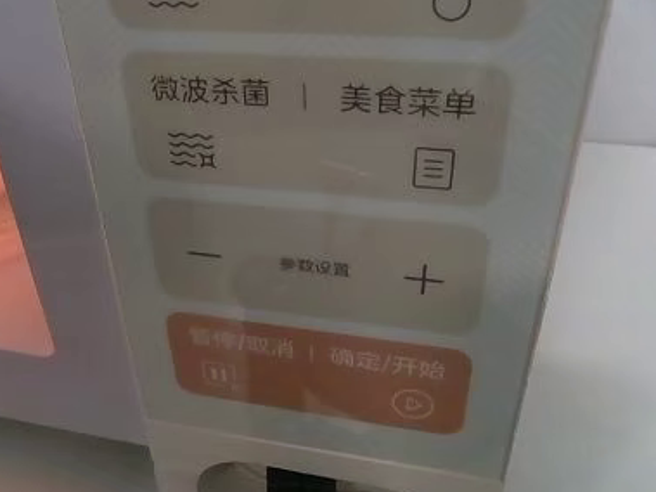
Tell me by how much the point at 651,295 is farther from the camera than the point at 568,437. (Unit: centimetres)
Answer:
Approximately 5.9 centimeters.
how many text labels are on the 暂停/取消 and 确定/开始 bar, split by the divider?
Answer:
two
Given the point at 442,186 and the orange-pink rectangular key at pixel 315,376, return the one farther from the camera.
Answer:
Looks like the orange-pink rectangular key at pixel 315,376.
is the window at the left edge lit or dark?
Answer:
lit, glowing
depth of the wide cream pill-shaped button at pixel 231,489
(Unit: centimetres)
Answer:
Somewhere near 17.0 centimeters.
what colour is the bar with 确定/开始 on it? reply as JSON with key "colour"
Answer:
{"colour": "orange"}
I need the depth offset of the point at 125,250 relative to the point at 236,45, please. (Unit: centimetres)
Answer:
2.8 centimeters more distance.
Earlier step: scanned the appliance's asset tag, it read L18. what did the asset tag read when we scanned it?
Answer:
The asset tag read L18.
